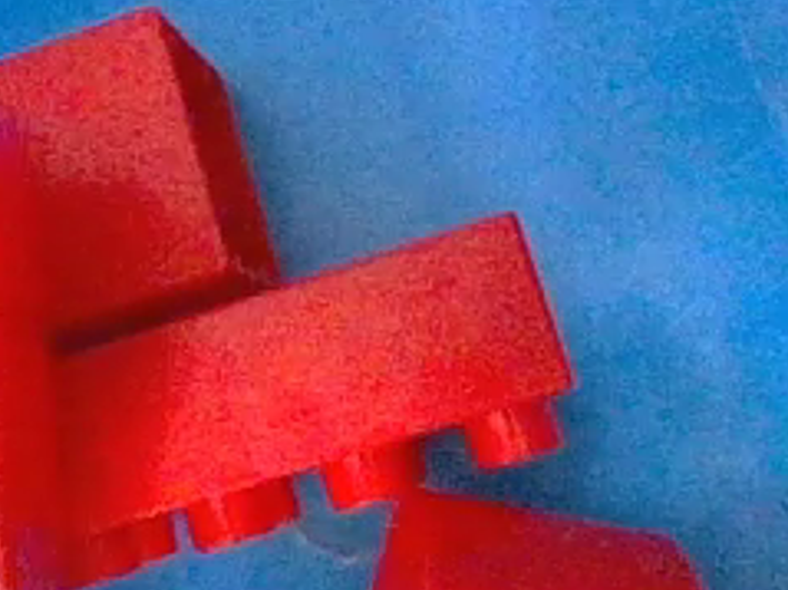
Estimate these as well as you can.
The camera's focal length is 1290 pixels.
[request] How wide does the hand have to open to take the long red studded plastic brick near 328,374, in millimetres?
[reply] Looks like 23 mm.
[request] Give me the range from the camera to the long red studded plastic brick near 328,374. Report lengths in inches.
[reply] 5.1 in from the camera.
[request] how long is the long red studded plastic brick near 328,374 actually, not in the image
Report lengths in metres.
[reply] About 0.051 m.
